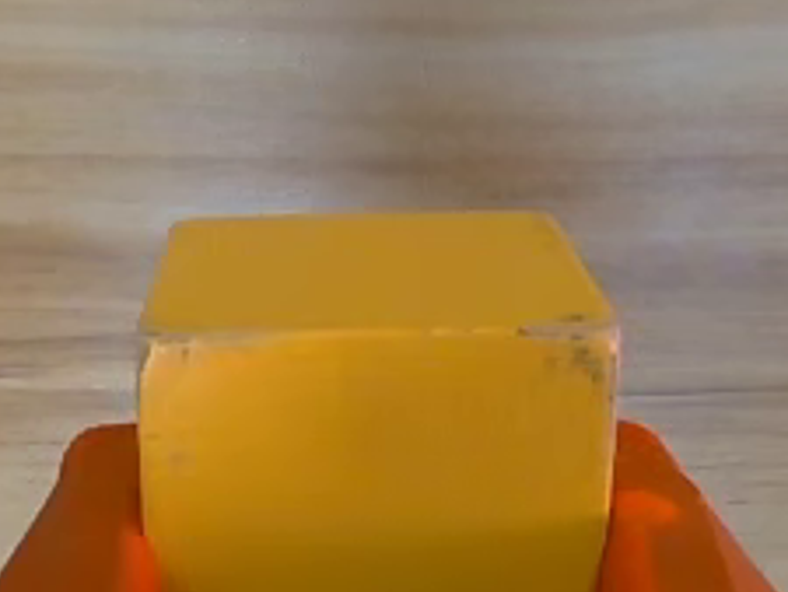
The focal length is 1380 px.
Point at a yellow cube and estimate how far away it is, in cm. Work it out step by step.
Pixel: (372, 394)
Endpoints: (145, 485), (607, 485)
Apparent span = 607 - 145 = 462 px
True span ≈ 4.0 cm
Depth = focal length * true span / apparent span = 1380 * 4.0 / 462 = 11.9 cm
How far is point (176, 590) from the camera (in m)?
0.124
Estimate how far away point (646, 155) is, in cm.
24.4
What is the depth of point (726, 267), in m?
0.249
